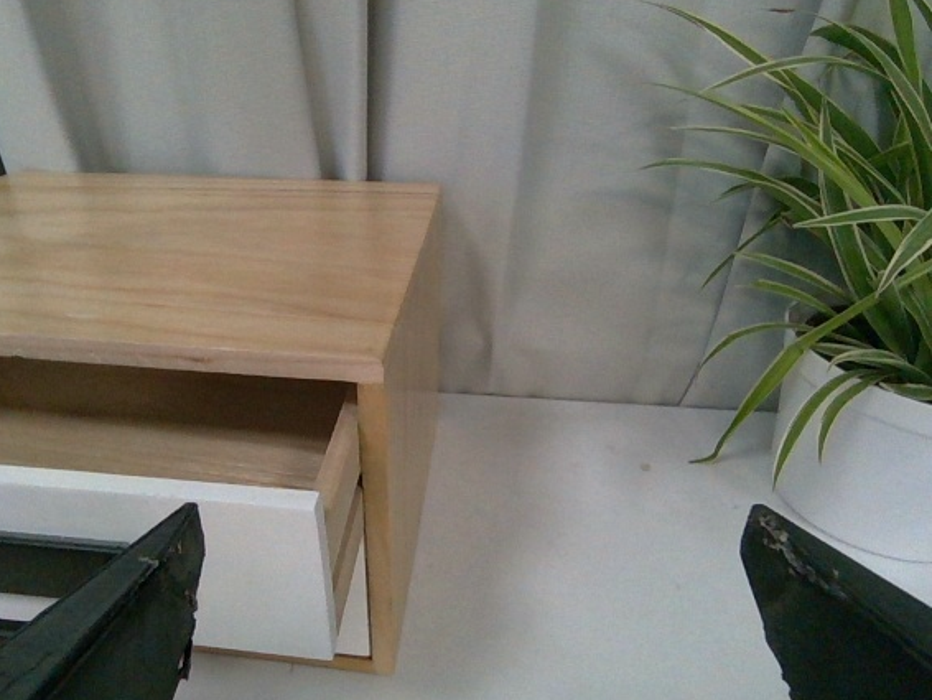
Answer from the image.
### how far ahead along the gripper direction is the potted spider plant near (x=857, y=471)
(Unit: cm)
Around 26.0 cm to go.

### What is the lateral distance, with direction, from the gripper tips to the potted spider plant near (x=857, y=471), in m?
I'd say 0.285 m right.

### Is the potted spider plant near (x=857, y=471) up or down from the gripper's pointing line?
You'd move down.

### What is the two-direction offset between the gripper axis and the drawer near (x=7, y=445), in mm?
It's 219 mm left and 136 mm down in the gripper's frame.

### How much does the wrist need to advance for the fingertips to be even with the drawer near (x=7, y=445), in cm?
About 20.2 cm, forward only.

